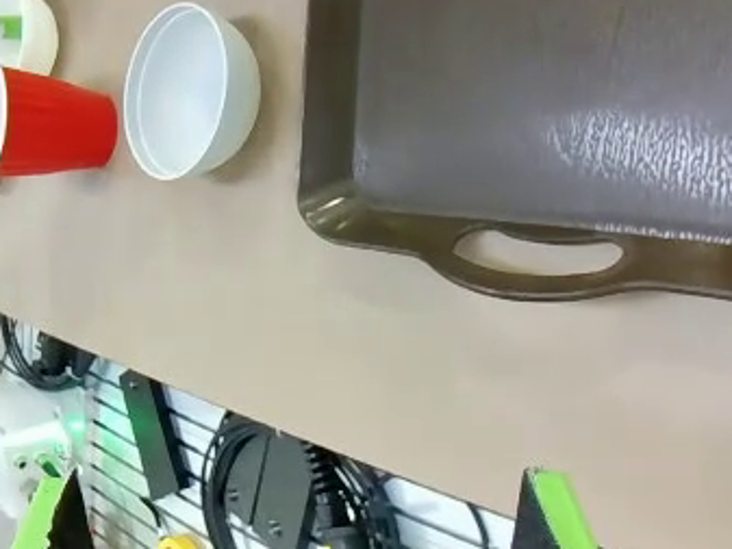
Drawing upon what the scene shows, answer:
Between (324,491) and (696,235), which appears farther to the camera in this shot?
(324,491)

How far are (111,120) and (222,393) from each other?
0.818 feet

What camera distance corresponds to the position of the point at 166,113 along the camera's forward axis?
20.79 inches

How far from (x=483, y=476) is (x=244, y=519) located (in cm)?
39.7

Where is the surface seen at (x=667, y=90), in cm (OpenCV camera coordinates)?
(13.1, -7.8, 31.6)

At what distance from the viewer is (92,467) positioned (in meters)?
0.936

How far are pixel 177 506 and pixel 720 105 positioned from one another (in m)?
0.697

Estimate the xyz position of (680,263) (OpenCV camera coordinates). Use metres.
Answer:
(0.128, -0.004, 0.304)

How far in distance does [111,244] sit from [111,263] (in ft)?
0.053

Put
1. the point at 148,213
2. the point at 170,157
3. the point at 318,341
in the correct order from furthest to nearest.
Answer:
the point at 148,213 > the point at 170,157 > the point at 318,341

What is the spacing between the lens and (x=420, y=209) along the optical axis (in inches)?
16.12

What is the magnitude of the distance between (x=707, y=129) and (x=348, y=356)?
235 millimetres

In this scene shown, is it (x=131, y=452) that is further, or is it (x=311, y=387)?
(x=131, y=452)

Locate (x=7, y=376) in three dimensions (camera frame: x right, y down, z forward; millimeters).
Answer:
(-512, 149, 1044)

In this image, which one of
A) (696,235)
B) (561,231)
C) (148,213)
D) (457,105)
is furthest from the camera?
(148,213)

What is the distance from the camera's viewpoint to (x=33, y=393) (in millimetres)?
954

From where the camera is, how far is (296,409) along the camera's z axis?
477 millimetres

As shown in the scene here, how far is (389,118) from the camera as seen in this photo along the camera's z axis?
42.0 cm

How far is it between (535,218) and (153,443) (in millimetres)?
590

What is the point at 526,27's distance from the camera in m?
0.361

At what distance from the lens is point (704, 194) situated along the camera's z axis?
30.8 cm

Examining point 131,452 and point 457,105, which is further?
point 131,452

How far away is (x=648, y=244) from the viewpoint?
32.2cm
